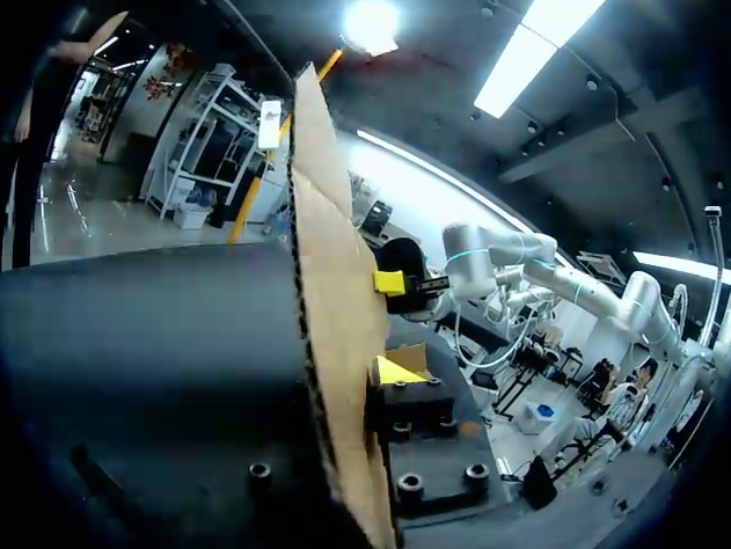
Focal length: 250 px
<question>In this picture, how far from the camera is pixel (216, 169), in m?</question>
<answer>Roughly 2.565 metres.</answer>
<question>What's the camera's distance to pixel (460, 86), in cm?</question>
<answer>Roughly 240.0 centimetres.</answer>
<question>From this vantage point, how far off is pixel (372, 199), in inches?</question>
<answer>Roughly 187.7 inches.</answer>
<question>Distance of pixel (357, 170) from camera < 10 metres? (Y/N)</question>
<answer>Y.</answer>
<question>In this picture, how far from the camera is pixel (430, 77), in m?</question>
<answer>Roughly 2.511 metres.</answer>
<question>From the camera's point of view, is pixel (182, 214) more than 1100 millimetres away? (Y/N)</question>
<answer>Y.</answer>
